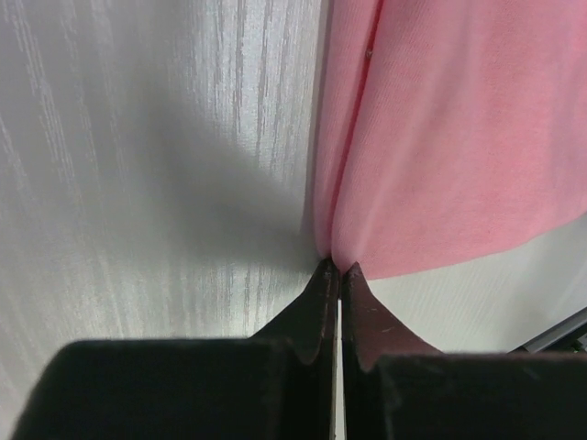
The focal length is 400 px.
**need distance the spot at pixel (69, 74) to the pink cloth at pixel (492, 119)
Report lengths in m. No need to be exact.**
About 0.13 metres.

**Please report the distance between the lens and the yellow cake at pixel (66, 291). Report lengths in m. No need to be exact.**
Not in this picture.

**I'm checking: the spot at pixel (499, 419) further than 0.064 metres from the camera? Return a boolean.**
False

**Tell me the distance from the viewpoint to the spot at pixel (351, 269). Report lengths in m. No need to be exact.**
About 0.13 metres.

